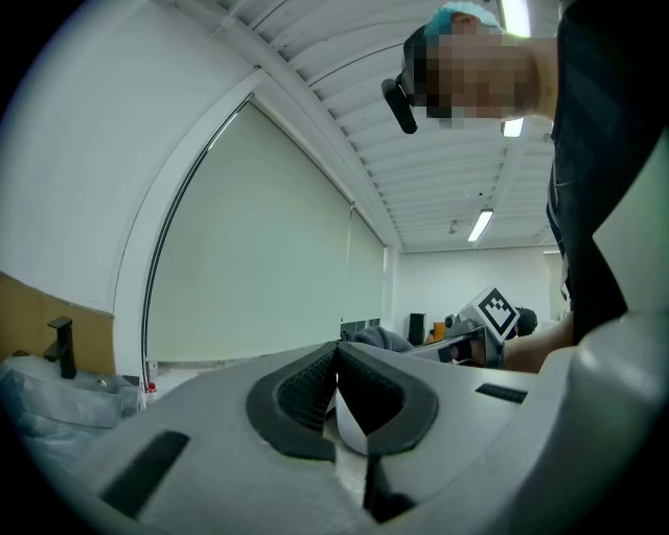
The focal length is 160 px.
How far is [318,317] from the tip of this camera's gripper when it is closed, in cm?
141.3

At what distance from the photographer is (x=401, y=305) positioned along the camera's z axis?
388.3 cm

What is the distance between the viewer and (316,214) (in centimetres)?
161.4

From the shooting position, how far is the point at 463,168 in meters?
1.64

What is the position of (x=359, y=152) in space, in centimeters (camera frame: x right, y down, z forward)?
(32.6, -160.4, 189.7)

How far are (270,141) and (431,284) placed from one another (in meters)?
4.39

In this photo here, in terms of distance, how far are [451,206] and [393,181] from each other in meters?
1.22

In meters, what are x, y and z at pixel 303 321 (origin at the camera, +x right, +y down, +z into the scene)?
(-0.270, 0.459, 1.282)

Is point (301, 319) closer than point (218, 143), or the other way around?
point (218, 143)

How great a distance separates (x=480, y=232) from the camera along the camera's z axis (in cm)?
272.3

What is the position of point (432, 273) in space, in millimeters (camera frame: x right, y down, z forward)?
(2622, 164, 3897)

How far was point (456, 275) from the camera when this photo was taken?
356.7 cm

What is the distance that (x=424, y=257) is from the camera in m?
4.16

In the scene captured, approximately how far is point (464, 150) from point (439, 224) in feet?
5.88

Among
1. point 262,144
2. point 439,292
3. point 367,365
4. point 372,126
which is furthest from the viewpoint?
point 439,292

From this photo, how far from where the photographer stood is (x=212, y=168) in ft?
2.40

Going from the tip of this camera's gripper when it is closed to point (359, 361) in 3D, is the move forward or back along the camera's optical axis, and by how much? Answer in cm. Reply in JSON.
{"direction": "back", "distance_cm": 3.2}

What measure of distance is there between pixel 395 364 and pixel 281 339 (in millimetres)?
1188

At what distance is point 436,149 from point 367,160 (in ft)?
3.13

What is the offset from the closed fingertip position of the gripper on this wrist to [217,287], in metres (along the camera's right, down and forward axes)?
(-0.660, 0.061, 0.645)

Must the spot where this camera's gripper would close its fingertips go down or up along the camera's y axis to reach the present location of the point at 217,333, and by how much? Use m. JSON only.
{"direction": "down", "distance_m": 0.314}

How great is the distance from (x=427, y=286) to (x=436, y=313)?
74.8 cm

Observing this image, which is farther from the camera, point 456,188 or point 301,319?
point 456,188

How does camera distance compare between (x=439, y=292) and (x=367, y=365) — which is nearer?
(x=367, y=365)

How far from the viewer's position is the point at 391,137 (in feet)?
5.12

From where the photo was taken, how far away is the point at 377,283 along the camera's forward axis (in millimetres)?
3053

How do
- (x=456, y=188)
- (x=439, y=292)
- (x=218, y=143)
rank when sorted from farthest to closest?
(x=439, y=292) > (x=456, y=188) > (x=218, y=143)
